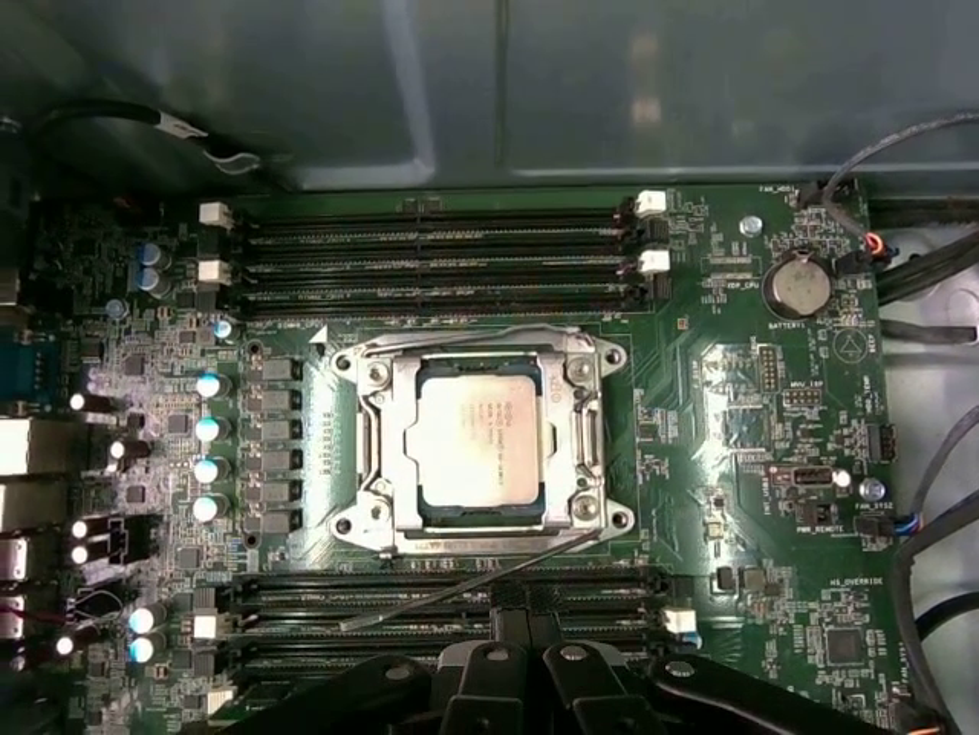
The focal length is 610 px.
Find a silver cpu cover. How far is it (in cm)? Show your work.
Position in the image: (494, 443)
Edges: (359, 447), (602, 436)
Apparent size = √((602 − 359)² + (447 − 436)²) = 243 px
Actual size ≈ 8.2 cm
Depth = focal length × actual size ÷ apparent size = 610 × 8.2 ÷ 243 = 20.6 cm
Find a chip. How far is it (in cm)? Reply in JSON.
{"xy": [845, 642], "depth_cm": 20.2}
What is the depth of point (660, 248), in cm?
20.1
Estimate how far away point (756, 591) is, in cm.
20.4
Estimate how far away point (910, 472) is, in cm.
22.1
